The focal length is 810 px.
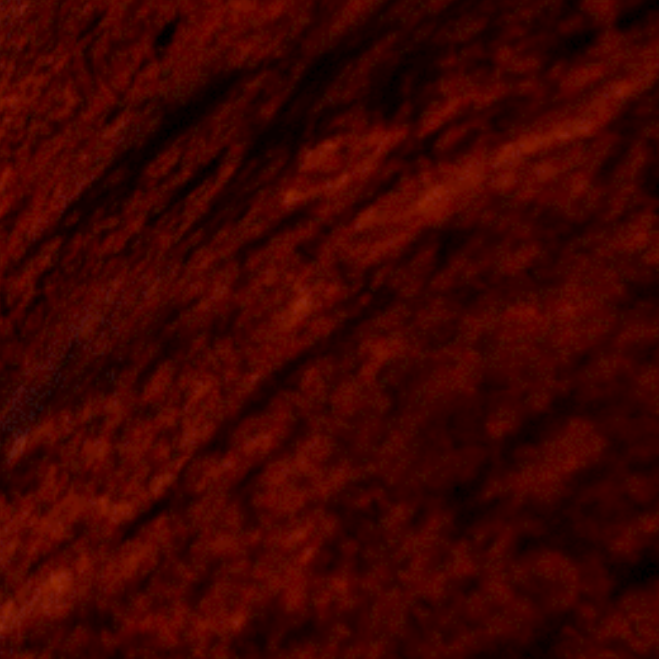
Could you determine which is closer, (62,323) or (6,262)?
(62,323)

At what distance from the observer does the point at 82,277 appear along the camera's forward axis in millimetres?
2863

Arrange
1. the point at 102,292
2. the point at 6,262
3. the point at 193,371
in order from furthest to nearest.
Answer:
the point at 6,262
the point at 102,292
the point at 193,371

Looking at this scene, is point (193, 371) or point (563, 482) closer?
point (563, 482)

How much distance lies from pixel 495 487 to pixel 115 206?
170 cm

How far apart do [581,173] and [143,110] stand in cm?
161

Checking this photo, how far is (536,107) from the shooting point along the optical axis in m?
2.17

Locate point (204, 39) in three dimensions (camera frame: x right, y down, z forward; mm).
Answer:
(-461, -1055, 2856)

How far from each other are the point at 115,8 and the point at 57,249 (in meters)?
0.96

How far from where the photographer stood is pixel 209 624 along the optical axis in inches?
79.7

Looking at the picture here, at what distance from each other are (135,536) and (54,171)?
1.59m

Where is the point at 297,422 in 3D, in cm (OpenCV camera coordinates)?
(-10, 23, 211)

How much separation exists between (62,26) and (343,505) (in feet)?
7.56

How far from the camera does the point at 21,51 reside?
326 centimetres

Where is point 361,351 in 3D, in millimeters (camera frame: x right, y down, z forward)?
(62, 49, 2126)

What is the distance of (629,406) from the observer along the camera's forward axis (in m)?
1.83

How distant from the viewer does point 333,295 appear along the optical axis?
222 cm

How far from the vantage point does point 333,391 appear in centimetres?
211

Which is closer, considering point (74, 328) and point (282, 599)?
point (282, 599)

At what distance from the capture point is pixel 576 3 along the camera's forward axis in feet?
7.28

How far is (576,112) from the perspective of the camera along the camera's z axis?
2.12m

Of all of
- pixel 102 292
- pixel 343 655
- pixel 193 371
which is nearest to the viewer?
pixel 343 655

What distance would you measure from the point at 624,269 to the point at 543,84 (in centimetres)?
55
